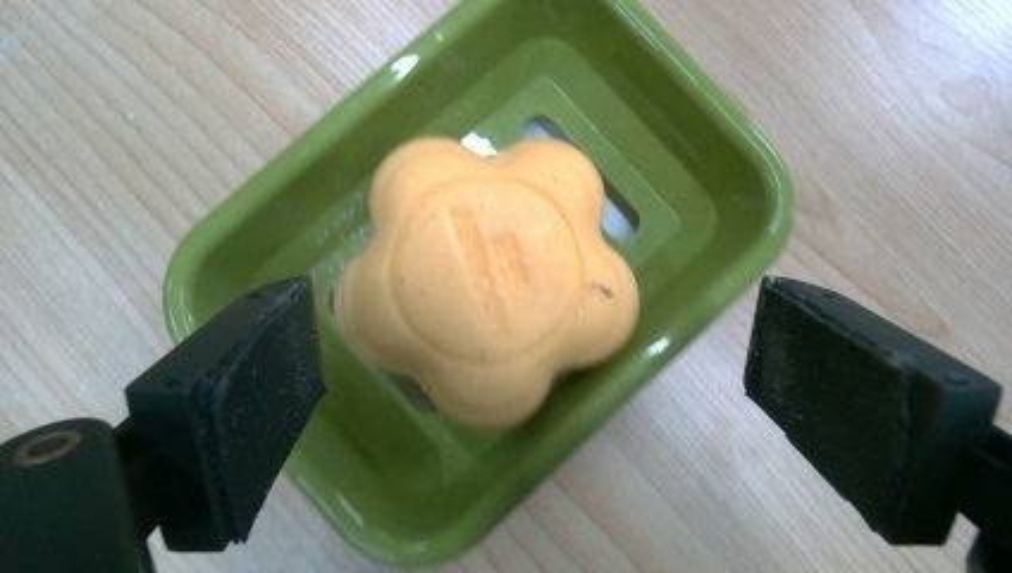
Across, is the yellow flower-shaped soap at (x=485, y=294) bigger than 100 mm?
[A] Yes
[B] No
B
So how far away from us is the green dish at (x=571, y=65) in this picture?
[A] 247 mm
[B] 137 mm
B
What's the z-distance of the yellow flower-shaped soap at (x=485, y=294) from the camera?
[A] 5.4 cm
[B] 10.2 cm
B
